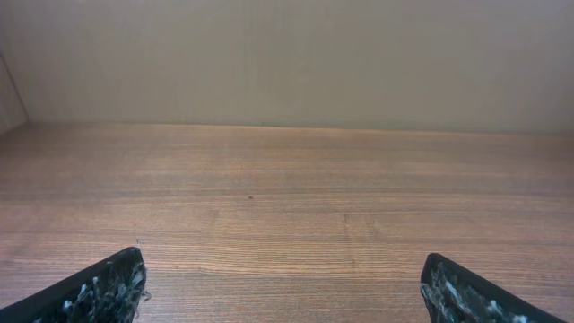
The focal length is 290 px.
hey which is further back, the spot at (x=176, y=27) or the spot at (x=444, y=214) I think the spot at (x=176, y=27).
Guess how far the spot at (x=547, y=257) is from the lens. Close to 32.8cm.
How much distance separates the camera from the spot at (x=80, y=63)? It's 56.9cm away.
The spot at (x=214, y=26) is how far from the camera? Looks like 53.9cm.
Tell me the distance from the viewpoint to the spot at (x=474, y=101). 61.1cm, roughly.
More than 20cm between the camera and the spot at (x=550, y=300)? yes
What is the distance between the spot at (x=550, y=300) and the spot at (x=444, y=214), measured point to point? I get 13.3cm.
